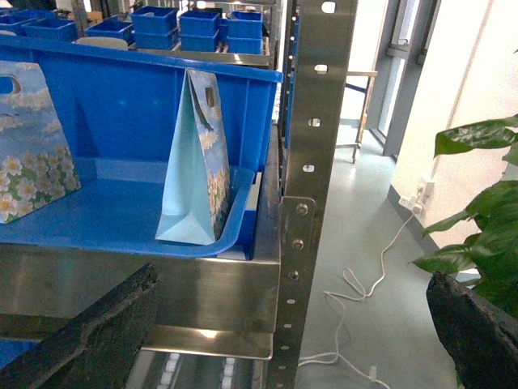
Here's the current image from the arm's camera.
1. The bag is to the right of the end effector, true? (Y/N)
N
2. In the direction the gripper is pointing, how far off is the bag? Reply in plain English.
18.2 cm forward.
